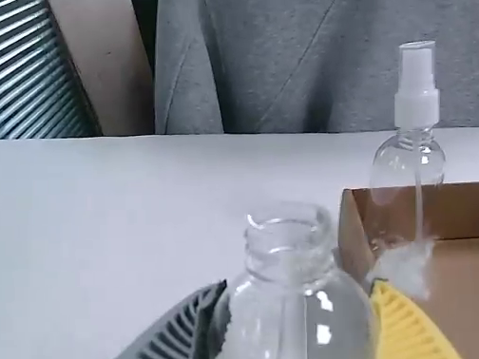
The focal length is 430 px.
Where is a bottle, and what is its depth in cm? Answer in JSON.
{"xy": [293, 331], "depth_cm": 10.2}
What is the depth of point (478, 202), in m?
0.304
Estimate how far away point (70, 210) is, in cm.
36.5
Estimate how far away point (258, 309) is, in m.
0.104
